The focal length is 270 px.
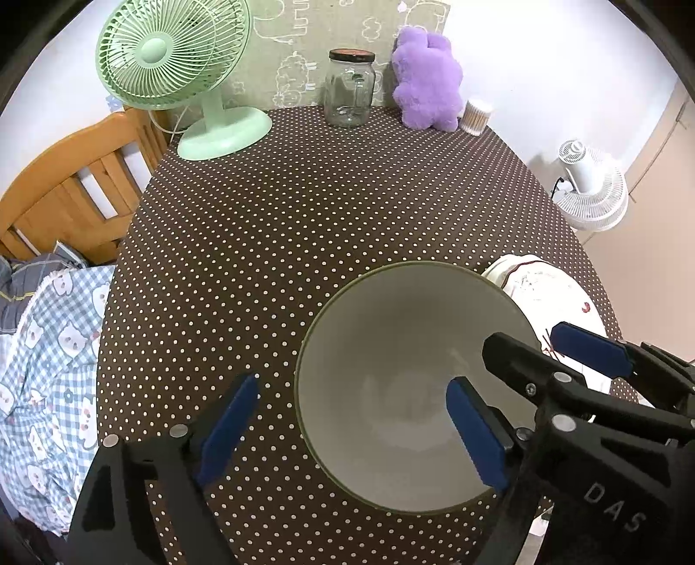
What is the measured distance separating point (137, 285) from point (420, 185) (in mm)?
371

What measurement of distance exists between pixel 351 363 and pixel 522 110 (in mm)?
779

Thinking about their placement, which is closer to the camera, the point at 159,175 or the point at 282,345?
the point at 282,345

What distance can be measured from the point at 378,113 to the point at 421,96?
0.343ft

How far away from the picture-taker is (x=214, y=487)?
0.509ft

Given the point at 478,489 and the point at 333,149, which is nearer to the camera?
the point at 478,489

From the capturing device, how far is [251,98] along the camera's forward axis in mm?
384

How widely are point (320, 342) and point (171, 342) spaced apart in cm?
17.0

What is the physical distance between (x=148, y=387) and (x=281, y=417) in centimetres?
13.1

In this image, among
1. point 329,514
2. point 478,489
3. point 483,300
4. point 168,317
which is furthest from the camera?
point 168,317

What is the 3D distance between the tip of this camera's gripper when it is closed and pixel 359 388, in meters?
0.02

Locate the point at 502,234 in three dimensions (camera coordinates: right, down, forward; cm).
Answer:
(20.0, -8.9, 30.4)

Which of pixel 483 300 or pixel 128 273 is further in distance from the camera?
pixel 128 273

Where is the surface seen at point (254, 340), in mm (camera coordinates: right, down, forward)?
(-82, 32, 215)

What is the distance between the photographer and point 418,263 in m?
0.14

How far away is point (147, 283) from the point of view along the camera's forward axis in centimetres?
22.7

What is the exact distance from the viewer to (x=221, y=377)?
0.20 meters

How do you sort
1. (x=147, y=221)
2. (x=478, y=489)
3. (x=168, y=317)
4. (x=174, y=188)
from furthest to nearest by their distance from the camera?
(x=174, y=188) → (x=147, y=221) → (x=168, y=317) → (x=478, y=489)

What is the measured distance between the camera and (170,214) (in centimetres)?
27.2

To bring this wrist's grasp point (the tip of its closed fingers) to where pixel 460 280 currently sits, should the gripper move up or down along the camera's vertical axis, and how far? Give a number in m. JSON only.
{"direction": "up", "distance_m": 0.047}

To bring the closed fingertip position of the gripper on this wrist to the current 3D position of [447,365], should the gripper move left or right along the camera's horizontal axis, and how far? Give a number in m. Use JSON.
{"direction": "right", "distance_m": 0.061}

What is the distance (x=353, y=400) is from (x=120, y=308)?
26.6 centimetres

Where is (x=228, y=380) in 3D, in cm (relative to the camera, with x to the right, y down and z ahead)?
(-10.1, 6.4, 19.7)

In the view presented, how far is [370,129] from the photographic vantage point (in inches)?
15.29

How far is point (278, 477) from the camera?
0.551 feet

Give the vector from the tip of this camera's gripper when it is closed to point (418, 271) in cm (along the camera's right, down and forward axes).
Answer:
(3.7, -5.1, 1.0)

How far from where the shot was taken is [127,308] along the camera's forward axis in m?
0.21
